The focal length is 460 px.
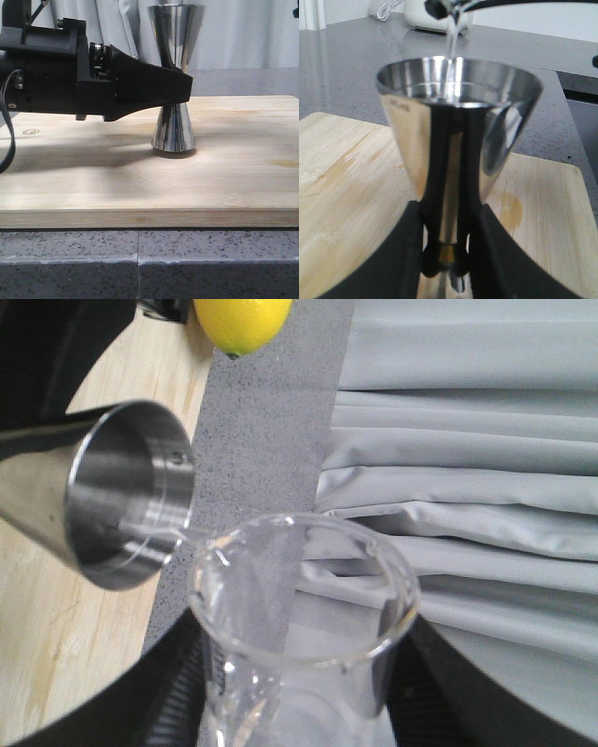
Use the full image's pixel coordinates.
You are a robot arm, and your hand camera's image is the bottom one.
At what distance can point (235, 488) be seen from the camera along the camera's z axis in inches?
16.92

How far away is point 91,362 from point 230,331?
15.7cm

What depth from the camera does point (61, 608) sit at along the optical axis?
245 mm

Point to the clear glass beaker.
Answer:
[302, 608]

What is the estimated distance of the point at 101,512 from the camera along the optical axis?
124 millimetres

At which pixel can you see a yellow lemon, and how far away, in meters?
(241,323), 0.280 meters

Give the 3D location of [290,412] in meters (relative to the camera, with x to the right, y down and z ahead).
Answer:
(-0.013, -0.115, 0.519)

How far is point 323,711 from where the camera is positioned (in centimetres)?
10.3

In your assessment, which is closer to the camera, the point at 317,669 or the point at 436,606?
the point at 317,669

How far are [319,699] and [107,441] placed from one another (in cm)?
8.3

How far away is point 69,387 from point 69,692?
194mm

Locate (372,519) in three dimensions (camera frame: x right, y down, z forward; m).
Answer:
(0.092, 0.007, 0.603)

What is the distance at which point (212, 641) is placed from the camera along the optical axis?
0.301 feet

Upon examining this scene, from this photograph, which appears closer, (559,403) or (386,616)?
(386,616)

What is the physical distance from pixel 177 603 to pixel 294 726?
0.943ft

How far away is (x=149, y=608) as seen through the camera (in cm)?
31.4

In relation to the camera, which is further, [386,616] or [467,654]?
[467,654]

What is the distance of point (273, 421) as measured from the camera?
48.1 centimetres

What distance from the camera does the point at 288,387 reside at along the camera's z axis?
0.501m
